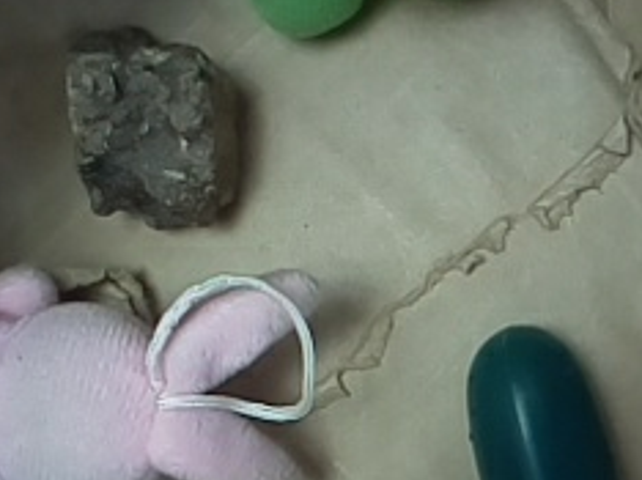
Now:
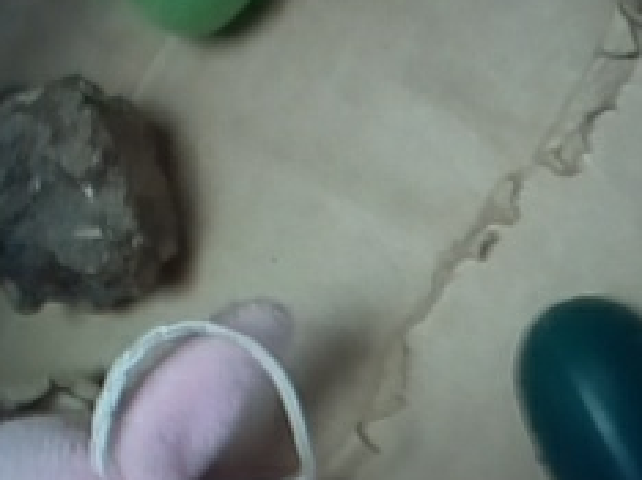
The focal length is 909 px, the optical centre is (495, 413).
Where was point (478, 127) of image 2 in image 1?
[492, 172]
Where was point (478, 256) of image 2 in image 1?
[466, 270]
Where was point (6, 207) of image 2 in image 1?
[118, 138]
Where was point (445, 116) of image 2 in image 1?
[469, 155]
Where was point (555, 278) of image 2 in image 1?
[518, 303]
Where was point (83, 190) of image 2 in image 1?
[180, 141]
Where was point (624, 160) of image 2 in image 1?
[593, 230]
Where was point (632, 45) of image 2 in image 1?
[625, 147]
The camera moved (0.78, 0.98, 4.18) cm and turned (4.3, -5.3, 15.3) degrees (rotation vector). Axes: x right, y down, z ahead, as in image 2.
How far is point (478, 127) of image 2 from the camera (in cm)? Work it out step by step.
In image 1: (492, 172)
Lens distortion: small
Corrected for the turn = (492, 172) rotated by (-4.3, 5.3, -15.3) degrees = (521, 241)
Shift in y = 241 - 127 = 114 px
Pixels from centre = 241 - 413 = -172 px
Depth = (focal length * move down - pixels from centre * move ahead) / shift = (909 * 0.98 - (-172) * 4.18) / 114 = (890.82 - (-718.96)) / 114 = 1609.78 / 114 = 14.1 cm
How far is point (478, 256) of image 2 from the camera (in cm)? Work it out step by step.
In image 1: (466, 270)
Lens distortion: small
Corrected for the turn = (466, 270) rotated by (-4.3, 5.3, -15.3) degrees = (522, 340)
Shift in y = 340 - 256 = 84 px
Pixels from centre = 340 - 413 = -73 px
Depth = (focal length * move down - pixels from centre * move ahead) / shift = (909 * 0.98 - (-73) * 4.18) / 84 = (890.82 - (-305.14)) / 84 = 1195.96 / 84 = 14.2 cm
